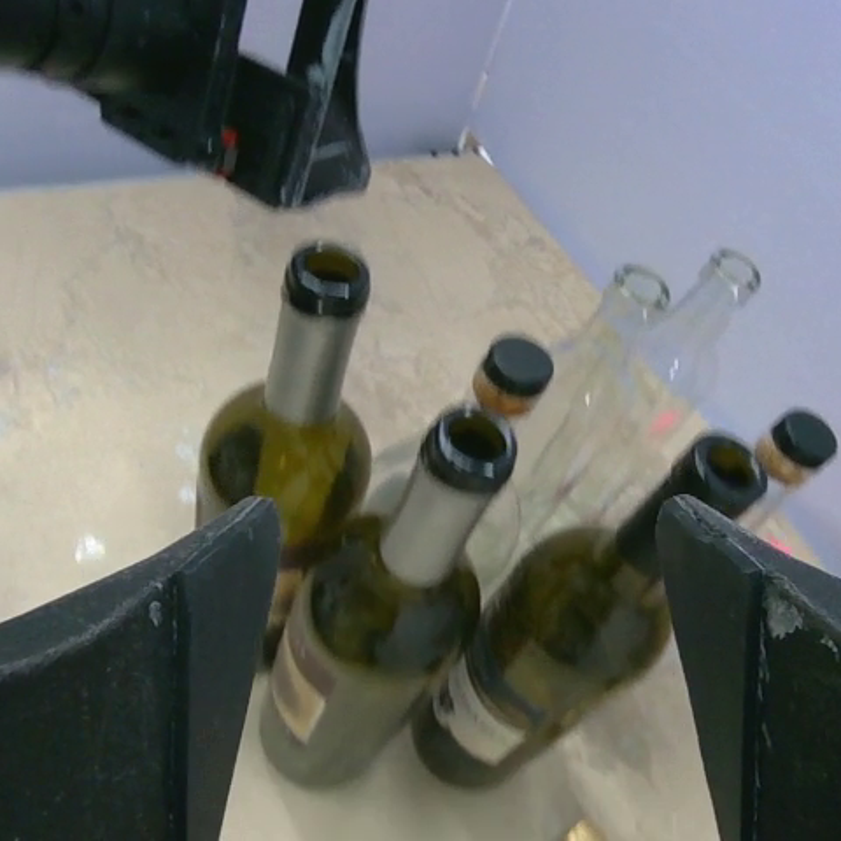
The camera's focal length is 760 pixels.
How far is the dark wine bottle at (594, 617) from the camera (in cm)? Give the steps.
Actual size ≈ 6.8 cm
Edges: (538, 543), (639, 675)
Size in pixels = √((639 - 538)² + (675 - 543)²) = 166 px
Depth = focal length × actual size / size in pixels = 760 × 6.8 / 166 = 31.1 cm
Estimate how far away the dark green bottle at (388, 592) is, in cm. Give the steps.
Actual size ≈ 6.5 cm
Edges: (333, 553), (464, 647)
Size in pixels = √((464 - 333)² + (647 - 553)²) = 161 px
Depth = focal length × actual size / size in pixels = 760 × 6.5 / 161 = 30.7 cm
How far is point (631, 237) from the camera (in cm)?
74.4
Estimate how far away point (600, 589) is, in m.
0.303
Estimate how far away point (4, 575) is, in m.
0.437
